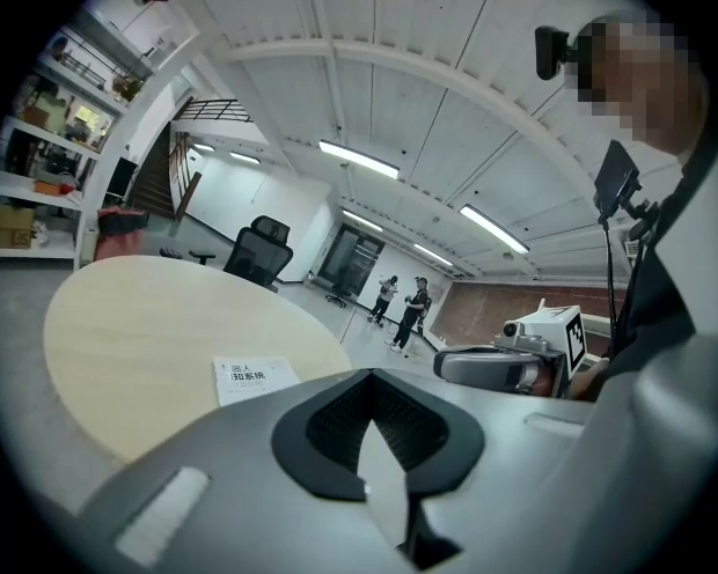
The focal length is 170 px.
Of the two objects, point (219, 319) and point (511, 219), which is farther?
point (511, 219)

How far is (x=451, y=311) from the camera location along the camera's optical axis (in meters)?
5.28

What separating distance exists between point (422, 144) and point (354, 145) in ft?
3.66

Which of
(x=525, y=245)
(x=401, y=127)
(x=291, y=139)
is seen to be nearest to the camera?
(x=401, y=127)

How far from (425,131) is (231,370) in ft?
8.37

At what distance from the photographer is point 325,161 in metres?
3.06

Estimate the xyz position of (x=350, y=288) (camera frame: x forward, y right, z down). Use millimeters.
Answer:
(5076, -253, 50)

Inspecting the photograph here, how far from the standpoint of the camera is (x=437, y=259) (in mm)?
4794

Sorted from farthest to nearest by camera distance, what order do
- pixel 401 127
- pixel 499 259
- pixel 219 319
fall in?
pixel 499 259 → pixel 401 127 → pixel 219 319

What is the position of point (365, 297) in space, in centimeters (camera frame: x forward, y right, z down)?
(508.2, 18.6, 32.2)

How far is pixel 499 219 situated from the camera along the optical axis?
2.23 m

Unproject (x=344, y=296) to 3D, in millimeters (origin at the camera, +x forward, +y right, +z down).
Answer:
(5106, -425, 289)

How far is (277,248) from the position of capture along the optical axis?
138.7 centimetres

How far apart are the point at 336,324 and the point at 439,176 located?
312.2 centimetres

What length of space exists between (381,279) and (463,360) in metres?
4.96

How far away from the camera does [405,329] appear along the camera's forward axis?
3734 mm

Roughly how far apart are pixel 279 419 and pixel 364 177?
3858 millimetres

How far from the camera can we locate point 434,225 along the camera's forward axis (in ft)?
12.23

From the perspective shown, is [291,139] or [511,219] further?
[291,139]

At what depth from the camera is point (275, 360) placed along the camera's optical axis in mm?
444

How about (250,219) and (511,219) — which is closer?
(511,219)

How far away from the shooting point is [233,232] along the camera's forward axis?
4.09 metres

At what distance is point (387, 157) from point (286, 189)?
2939 millimetres
